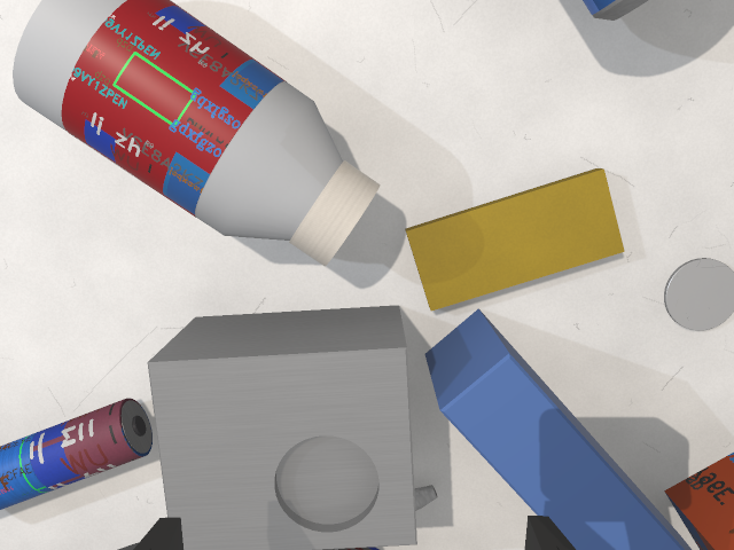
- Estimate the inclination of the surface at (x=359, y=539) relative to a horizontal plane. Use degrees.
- 0°
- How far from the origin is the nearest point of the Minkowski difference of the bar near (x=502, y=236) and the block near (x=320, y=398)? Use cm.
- 1.0 cm
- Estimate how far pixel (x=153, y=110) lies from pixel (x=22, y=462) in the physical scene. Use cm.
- 13.1 cm
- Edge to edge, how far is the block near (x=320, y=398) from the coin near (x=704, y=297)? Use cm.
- 9.2 cm
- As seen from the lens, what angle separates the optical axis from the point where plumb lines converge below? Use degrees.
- 11°
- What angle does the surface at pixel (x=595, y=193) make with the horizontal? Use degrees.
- 0°
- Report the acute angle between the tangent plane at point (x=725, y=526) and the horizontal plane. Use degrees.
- 90°
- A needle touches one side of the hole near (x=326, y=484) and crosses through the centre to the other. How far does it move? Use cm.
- 3.0 cm
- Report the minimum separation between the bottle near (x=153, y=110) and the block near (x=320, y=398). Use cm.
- 2.0 cm
